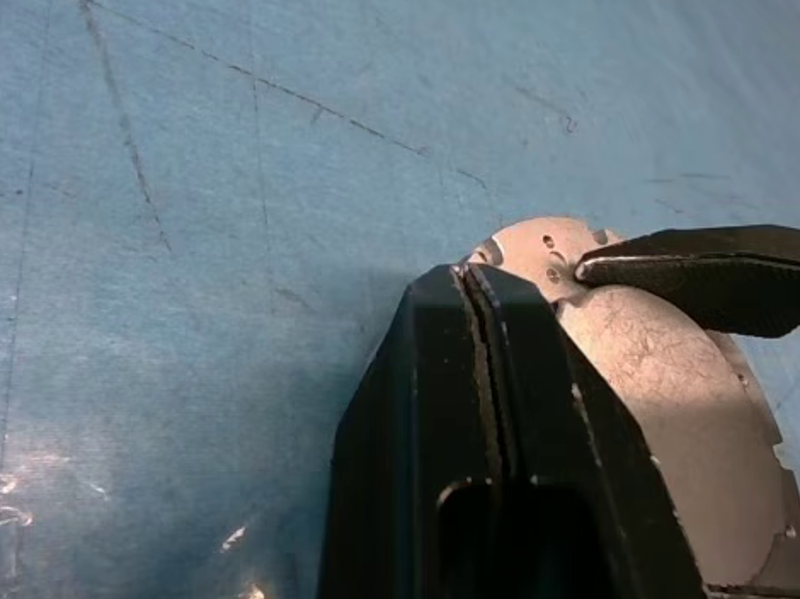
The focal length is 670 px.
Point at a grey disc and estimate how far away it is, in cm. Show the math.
Location: (678, 416)
Endpoints: (542, 218), (774, 539)
Size in pixels = √((774 - 542)² + (539 - 218)²) = 396 px
True size ≈ 7.4 cm
Depth = focal length × true size / size in pixels = 670 × 7.4 / 396 = 12.5 cm
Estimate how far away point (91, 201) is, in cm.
12.6
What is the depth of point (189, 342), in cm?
12.4
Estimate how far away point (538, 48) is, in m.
0.263
